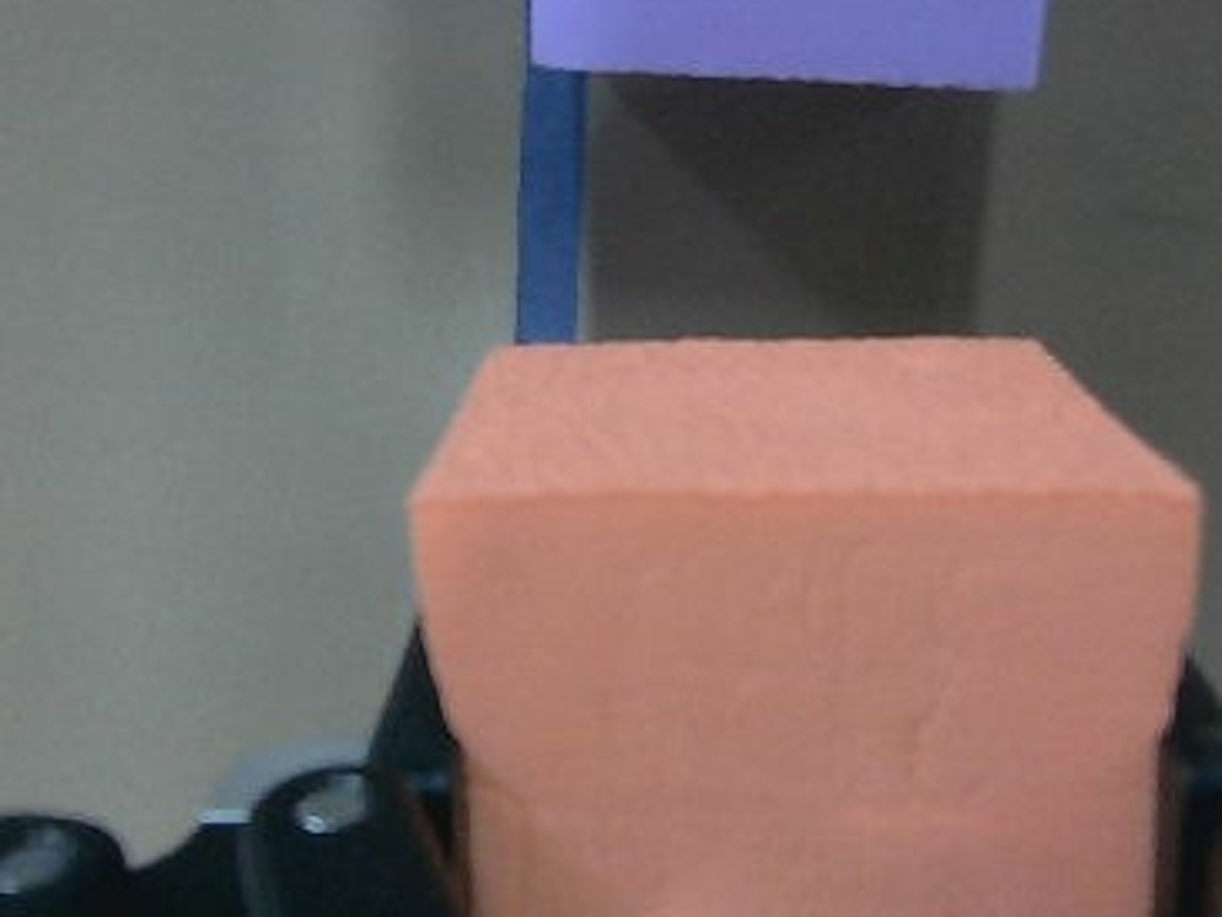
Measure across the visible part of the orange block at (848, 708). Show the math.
Actual size ≈ 5.7 cm
Endpoints: (448, 708), (1166, 708)
Apparent size = 1166 - 448 = 718 px
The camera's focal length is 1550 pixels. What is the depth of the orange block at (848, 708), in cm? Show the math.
Distance = focal length × actual size / apparent size = 1550 × 5.7 / 718 = 12.3 cm
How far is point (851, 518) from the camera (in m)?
0.120
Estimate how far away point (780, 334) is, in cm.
23.6
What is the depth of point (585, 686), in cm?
12.3
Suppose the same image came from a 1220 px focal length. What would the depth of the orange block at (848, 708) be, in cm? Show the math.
Distance = focal length × actual size / apparent size = 1220 × 5.7 / 718 = 9.7 cm
